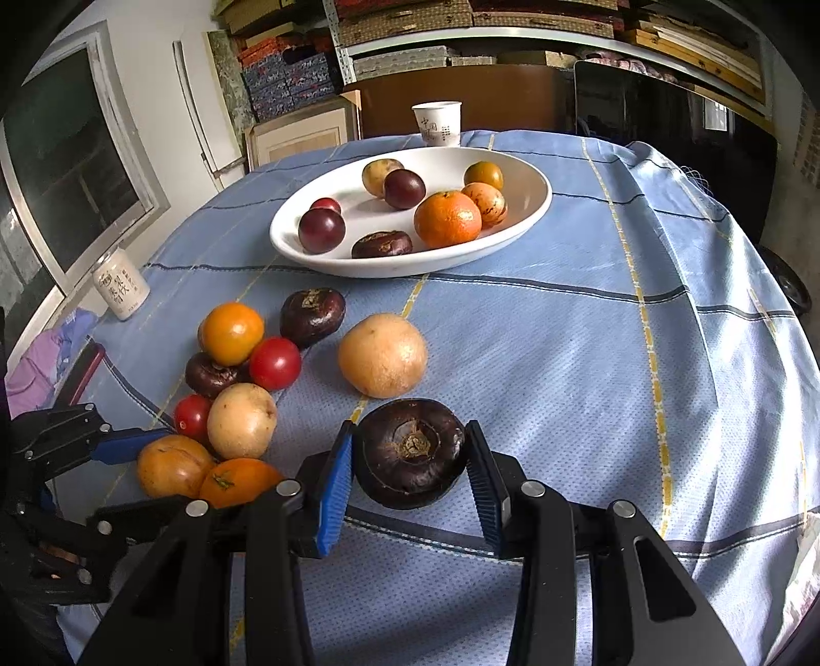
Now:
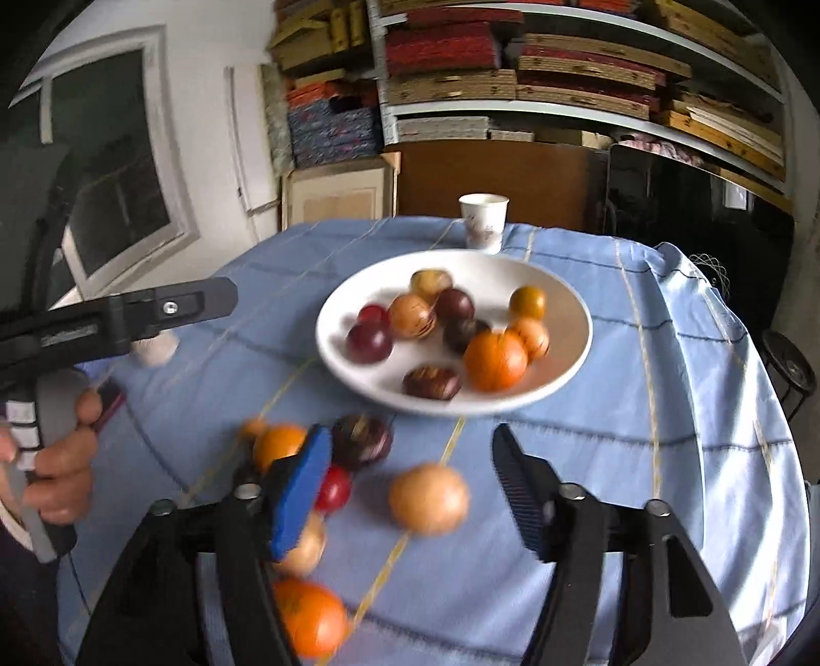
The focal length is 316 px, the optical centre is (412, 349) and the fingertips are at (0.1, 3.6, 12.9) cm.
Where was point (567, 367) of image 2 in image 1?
[525, 217]
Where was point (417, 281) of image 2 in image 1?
[368, 173]
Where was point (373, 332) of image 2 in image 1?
[322, 217]
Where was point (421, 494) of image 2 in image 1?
[366, 343]
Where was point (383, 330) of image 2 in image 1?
[333, 216]
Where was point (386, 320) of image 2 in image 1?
[337, 209]
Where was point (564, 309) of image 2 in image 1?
[522, 180]
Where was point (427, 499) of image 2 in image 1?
[373, 347]
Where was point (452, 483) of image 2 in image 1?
[403, 329]
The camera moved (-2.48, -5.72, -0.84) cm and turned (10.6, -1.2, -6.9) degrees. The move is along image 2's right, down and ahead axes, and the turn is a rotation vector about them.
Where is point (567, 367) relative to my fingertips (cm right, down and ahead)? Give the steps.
Match in image 1: (525, 217)
Lens distortion: too large to triangulate
Depth by eye ~ 21.8 cm
Right of the camera ~ 11.6 cm
Down from the camera ~ 1.4 cm
From the fingertips = (right, down, depth) - fingertips = (11.6, 1.4, 21.8) - (0.1, 3.6, 12.9) = (11.5, -2.2, 8.9) cm
Is that point where the fingertips would close? no
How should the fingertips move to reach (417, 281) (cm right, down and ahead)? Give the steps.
Match in image 1: (368, 173)
Lens distortion: too large to triangulate
Depth by eye ~ 32.0 cm
Right of the camera = (x - centre x) * depth / focal length = (417 - 412) * 32.0 / 316 = 0.5 cm
Down from the camera = (y - centre y) * depth / focal length = (281 - 349) * 32.0 / 316 = -6.9 cm
From the fingertips = (right, down, depth) - fingertips = (0.5, -6.9, 32.0) - (0.1, 3.6, 12.9) = (0.4, -10.5, 19.1) cm
Is that point where the fingertips would close? no
